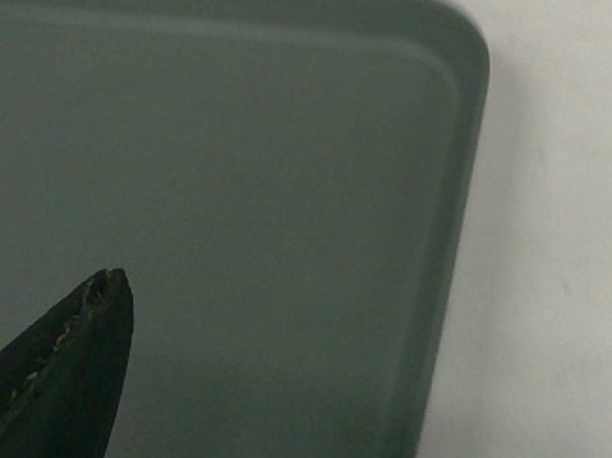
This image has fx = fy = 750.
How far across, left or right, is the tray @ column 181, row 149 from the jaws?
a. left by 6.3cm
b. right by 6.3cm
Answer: a. left by 6.3cm
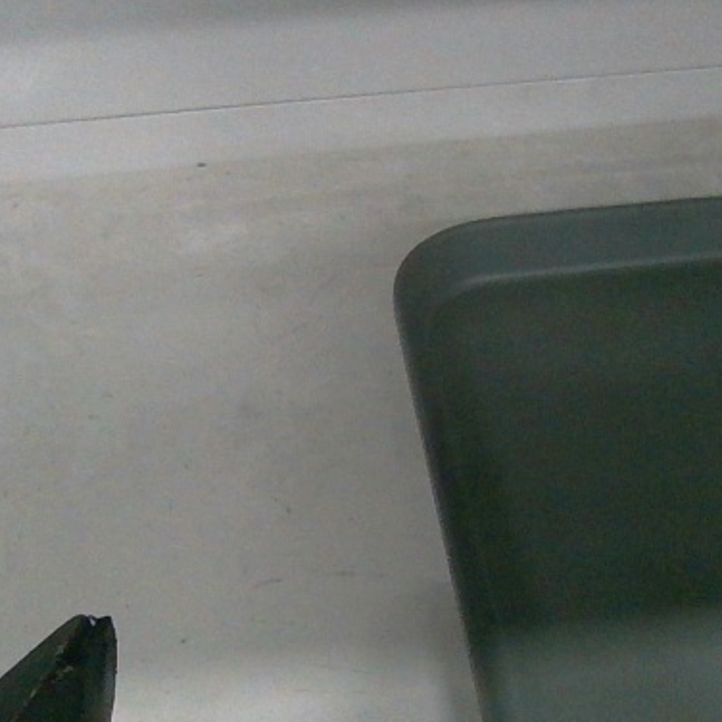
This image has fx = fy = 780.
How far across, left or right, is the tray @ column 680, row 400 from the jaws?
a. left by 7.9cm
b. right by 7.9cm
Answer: b. right by 7.9cm
